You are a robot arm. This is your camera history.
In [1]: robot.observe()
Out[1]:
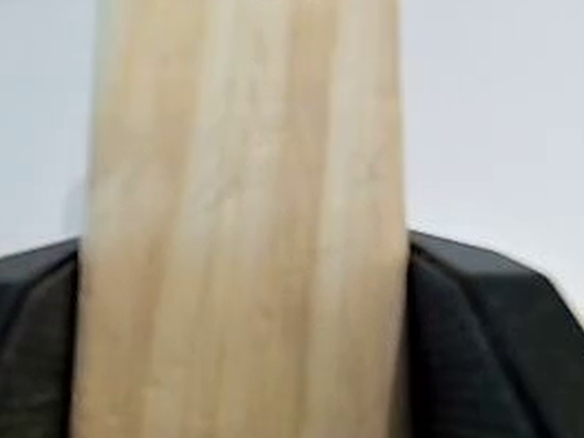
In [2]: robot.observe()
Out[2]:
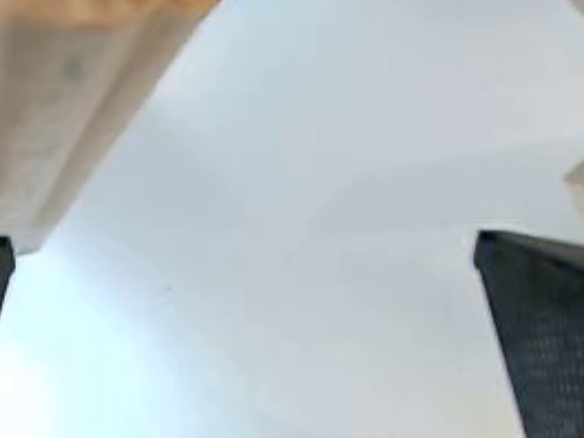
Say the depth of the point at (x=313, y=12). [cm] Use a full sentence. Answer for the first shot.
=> Judging by eye, the point at (x=313, y=12) is 9.2 cm from the camera.
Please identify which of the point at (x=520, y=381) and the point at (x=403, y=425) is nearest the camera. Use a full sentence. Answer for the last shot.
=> From the camera's viewpoint, the closer of the point at (x=520, y=381) and the point at (x=403, y=425) is the point at (x=520, y=381).
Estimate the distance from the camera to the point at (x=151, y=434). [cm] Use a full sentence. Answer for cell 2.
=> The point at (x=151, y=434) is at a depth of 28.3 cm.
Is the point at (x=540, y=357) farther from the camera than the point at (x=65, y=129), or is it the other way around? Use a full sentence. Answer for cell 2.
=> From the camera's viewpoint, the farther of the point at (x=540, y=357) and the point at (x=65, y=129) is the point at (x=65, y=129).
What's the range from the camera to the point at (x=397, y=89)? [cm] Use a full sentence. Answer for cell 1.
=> The z-distance from the camera to the point at (x=397, y=89) is 9.0 cm.
